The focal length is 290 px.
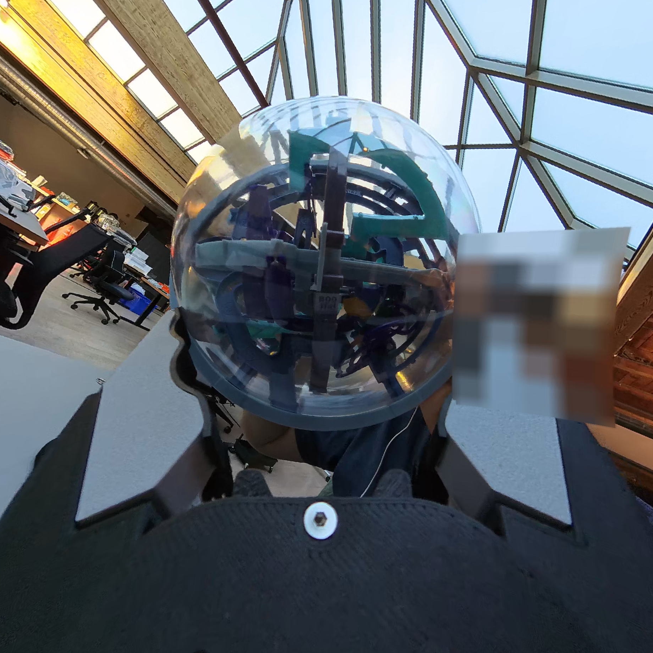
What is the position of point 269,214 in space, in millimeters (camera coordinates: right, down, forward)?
(-20, -40, 102)

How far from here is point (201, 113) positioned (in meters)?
3.777

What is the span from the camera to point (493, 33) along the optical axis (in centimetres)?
333.6

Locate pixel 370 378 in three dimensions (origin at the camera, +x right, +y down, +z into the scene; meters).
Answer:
(0.019, 0.022, 0.120)

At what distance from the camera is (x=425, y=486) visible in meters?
0.320

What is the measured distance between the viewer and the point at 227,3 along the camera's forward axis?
16.138 feet

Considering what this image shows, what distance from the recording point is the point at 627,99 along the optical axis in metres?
2.528

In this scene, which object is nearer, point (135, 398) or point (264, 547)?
point (264, 547)

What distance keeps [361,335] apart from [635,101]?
4146 mm

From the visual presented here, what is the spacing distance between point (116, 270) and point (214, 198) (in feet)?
15.967

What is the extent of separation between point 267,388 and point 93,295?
6.277 m

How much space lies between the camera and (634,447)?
12.236 ft

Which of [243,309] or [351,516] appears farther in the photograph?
[243,309]

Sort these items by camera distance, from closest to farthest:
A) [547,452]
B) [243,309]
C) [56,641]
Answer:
[56,641]
[547,452]
[243,309]

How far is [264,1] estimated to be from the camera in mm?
4840

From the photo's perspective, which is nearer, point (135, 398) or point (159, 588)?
point (159, 588)

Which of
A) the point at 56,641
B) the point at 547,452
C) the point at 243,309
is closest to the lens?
the point at 56,641

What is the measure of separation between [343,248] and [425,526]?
0.083 metres

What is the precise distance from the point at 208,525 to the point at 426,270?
0.100 m

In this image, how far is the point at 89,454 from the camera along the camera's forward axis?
0.217ft

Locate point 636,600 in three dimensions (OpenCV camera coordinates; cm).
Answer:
(4.8, 4.2, 4.4)

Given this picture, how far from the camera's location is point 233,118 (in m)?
4.055

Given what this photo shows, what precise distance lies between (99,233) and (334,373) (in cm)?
208.8
